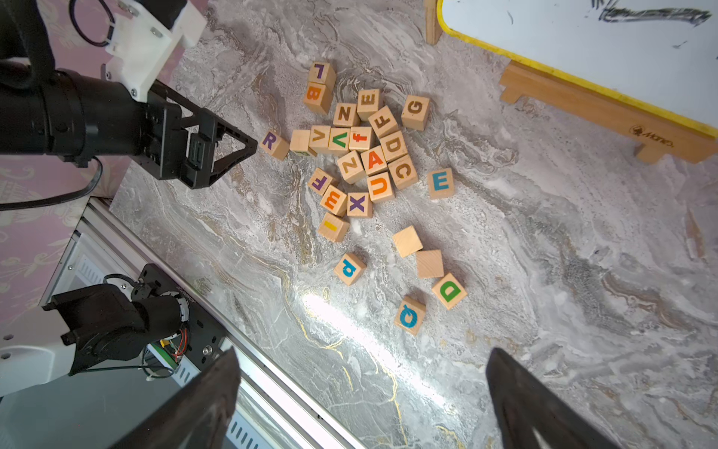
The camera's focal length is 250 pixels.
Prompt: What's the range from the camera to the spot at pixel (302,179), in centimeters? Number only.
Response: 39.0

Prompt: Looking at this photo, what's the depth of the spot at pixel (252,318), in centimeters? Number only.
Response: 39.0

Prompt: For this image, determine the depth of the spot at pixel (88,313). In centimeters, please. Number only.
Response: 29.9

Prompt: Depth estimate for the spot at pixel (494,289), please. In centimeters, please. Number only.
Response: 30.7

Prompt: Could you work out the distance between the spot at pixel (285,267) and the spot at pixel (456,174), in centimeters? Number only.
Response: 27.5

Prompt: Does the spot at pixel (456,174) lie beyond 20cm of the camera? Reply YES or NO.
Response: YES

